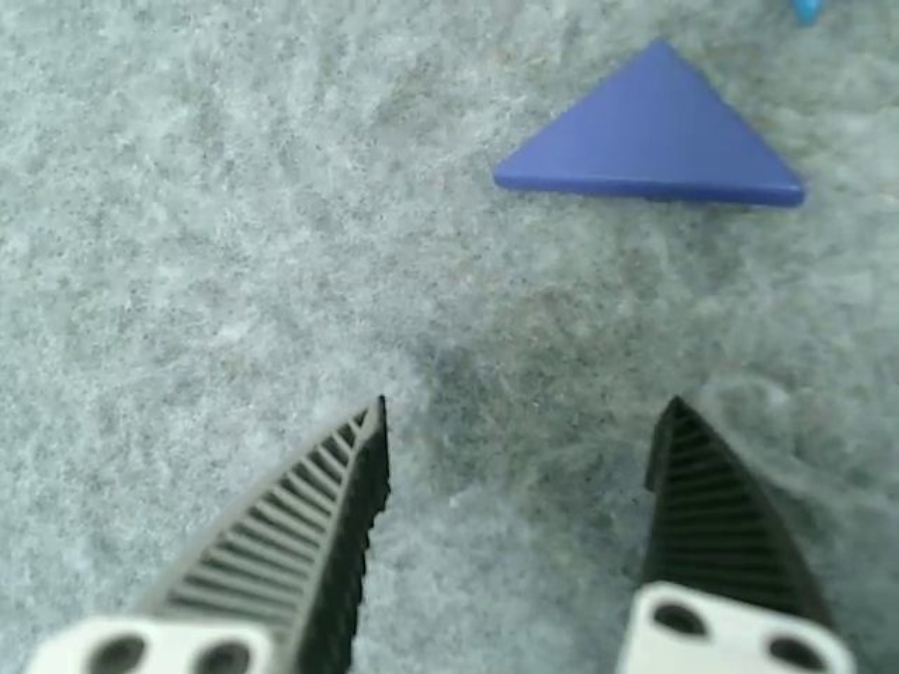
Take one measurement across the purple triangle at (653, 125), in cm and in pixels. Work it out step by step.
Physical size ≈ 3.3 cm
Endpoints: (648, 198), (660, 40)
Size in the image = √((660 - 648)² + (198 - 40)²) = 158 px
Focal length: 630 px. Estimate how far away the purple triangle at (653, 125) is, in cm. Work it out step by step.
Distance from the camera = focal length · physical size / size in the image = 630 · 3.3 / 158 = 13.2 cm
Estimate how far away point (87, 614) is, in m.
0.167
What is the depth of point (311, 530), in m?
0.093
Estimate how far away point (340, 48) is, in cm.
16.4
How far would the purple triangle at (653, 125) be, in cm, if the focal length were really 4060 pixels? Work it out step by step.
Distance from the camera = focal length · physical size / size in the image = 4060 · 3.3 / 158 = 84.8 cm
